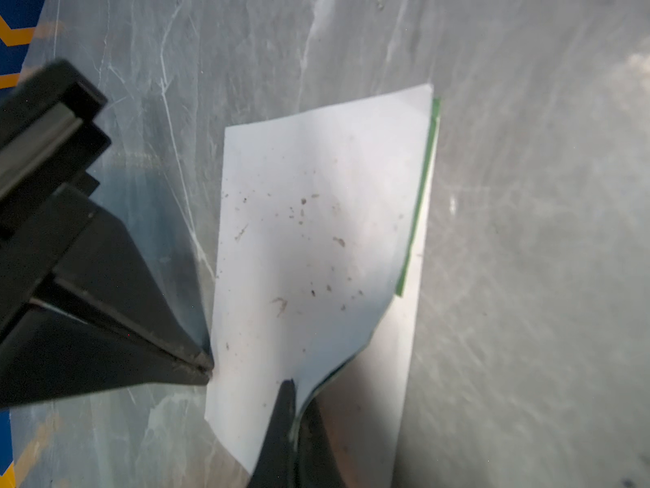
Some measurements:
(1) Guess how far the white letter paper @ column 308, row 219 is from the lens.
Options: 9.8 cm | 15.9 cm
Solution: 9.8 cm
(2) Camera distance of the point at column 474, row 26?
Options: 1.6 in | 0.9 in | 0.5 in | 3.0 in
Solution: 3.0 in
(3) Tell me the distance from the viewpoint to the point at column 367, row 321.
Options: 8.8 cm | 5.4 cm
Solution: 8.8 cm
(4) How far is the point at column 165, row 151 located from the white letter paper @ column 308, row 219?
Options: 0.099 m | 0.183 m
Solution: 0.099 m
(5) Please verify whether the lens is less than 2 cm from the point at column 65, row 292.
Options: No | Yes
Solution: No
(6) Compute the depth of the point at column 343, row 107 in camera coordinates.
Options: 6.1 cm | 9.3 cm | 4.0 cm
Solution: 9.3 cm
